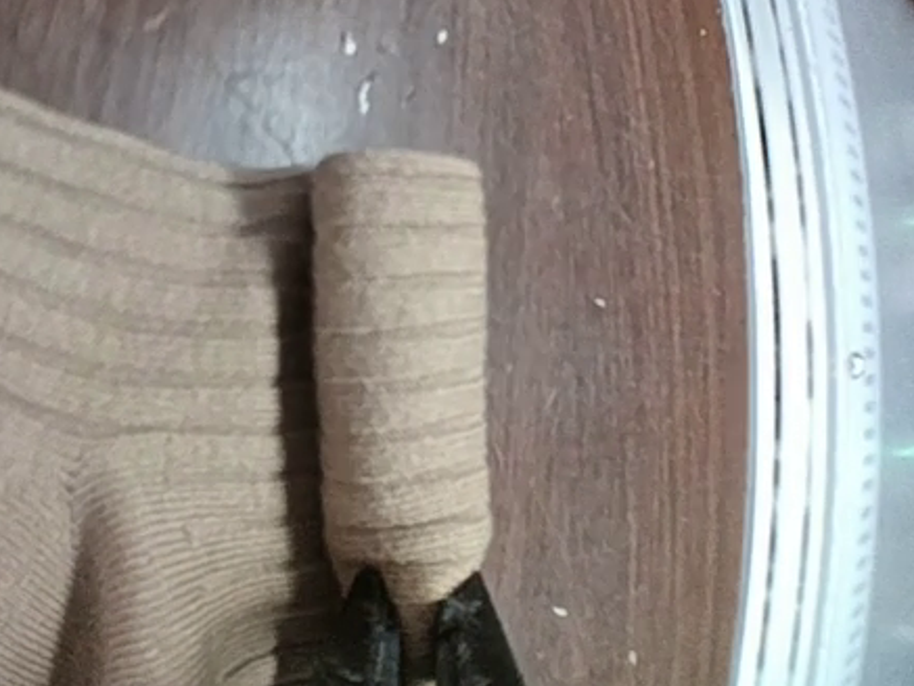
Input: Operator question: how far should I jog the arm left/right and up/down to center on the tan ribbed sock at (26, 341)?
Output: left 1.8 inches, then up 1.7 inches
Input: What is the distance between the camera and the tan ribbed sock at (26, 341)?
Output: 3.0 inches
